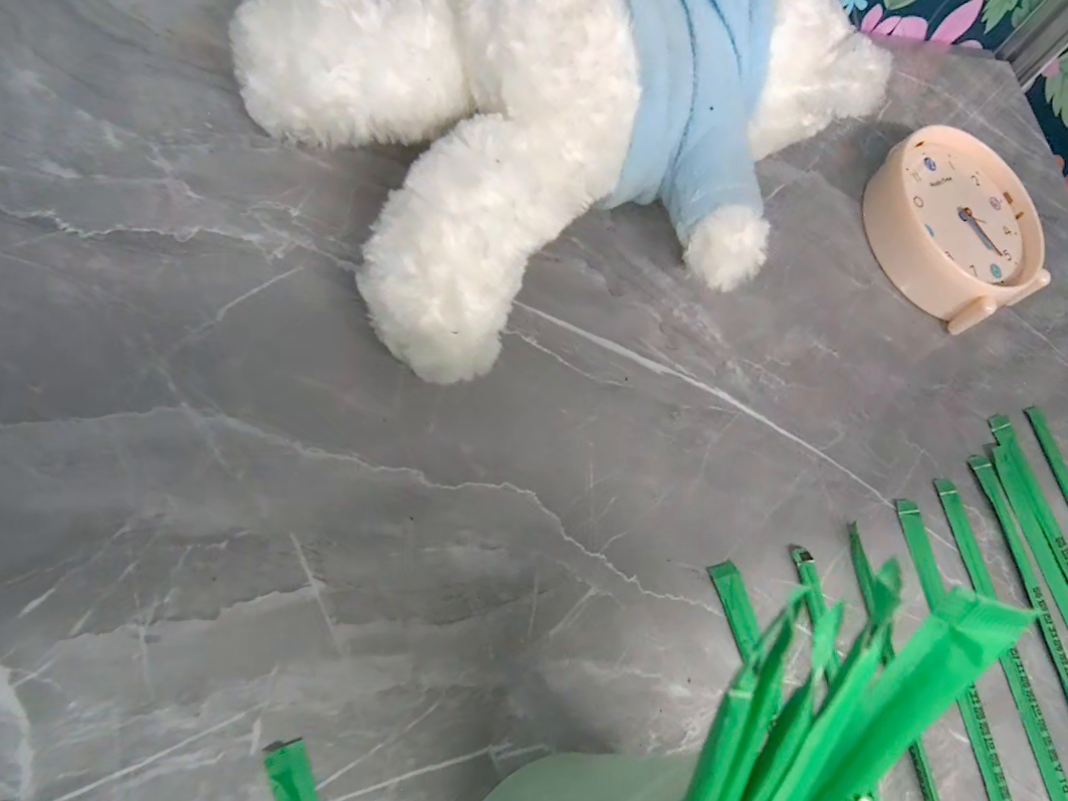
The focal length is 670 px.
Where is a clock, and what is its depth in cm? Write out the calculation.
Pixel: (953, 225)
Opposite edges: (904, 141), (998, 309)
Apparent size = sqrt((998 - 904)**2 + (309 - 141)**2) = 193 px
Real size ~ 12.4 cm
Distance from the camera = focal length * real size / apparent size = 670 * 12.4 / 193 = 43.0 cm
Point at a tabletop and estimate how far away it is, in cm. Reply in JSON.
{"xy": [120, 384], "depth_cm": 26.3}
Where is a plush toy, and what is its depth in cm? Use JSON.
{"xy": [537, 69], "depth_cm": 27.6}
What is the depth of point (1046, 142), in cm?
59.2
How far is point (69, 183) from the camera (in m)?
0.281
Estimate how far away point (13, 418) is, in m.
0.247
